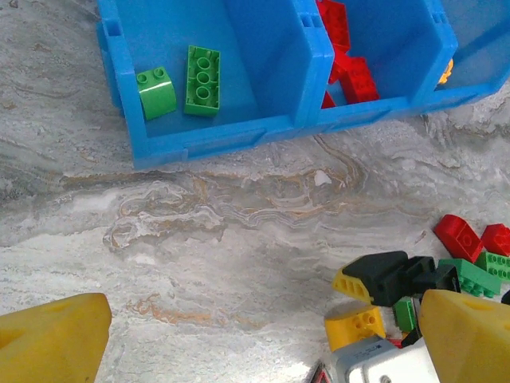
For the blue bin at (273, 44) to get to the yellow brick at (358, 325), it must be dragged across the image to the right.
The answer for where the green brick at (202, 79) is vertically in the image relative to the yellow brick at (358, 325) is up.
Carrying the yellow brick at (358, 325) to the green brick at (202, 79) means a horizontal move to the left in the frame.
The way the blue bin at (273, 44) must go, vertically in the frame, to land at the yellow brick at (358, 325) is down.
